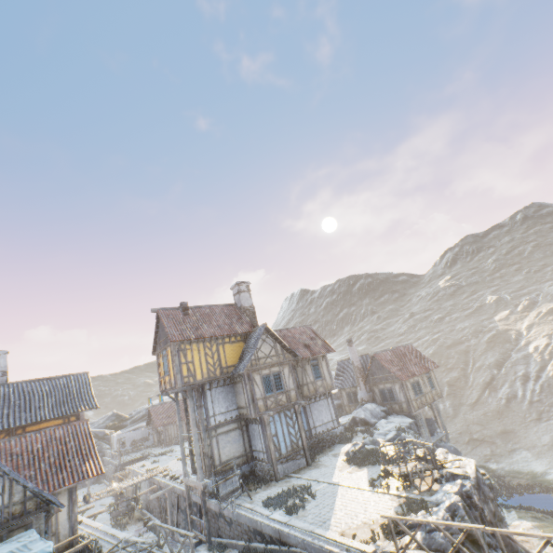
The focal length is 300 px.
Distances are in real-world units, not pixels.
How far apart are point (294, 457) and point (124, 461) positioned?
105 feet

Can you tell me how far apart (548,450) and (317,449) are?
29491 millimetres

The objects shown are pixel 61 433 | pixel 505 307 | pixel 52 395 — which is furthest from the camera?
pixel 505 307

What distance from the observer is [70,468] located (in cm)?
1631

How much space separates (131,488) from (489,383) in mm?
53171

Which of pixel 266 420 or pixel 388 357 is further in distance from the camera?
pixel 388 357

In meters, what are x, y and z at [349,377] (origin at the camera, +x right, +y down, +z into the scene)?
(8.56, 11.99, 34.92)

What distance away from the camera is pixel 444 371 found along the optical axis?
5688 cm

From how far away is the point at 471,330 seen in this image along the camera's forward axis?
66603 mm

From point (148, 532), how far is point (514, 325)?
6996 cm

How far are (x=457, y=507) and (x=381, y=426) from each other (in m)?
14.2

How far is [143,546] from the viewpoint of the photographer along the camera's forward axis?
555 inches

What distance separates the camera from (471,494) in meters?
12.1

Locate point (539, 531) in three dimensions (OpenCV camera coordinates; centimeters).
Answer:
(1893, 1843, 2144)

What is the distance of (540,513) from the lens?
25.0 metres

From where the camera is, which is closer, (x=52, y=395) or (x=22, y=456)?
(x=22, y=456)

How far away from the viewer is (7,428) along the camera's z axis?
726 inches

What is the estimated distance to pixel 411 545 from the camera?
967cm

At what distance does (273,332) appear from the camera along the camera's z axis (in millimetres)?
22450

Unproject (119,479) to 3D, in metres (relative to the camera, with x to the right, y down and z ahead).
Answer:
(-20.44, 26.64, 38.60)

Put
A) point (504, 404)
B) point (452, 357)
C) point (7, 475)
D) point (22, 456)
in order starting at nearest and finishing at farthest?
point (7, 475), point (22, 456), point (504, 404), point (452, 357)

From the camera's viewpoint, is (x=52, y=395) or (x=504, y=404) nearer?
(x=52, y=395)

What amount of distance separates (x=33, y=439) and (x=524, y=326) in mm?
74543
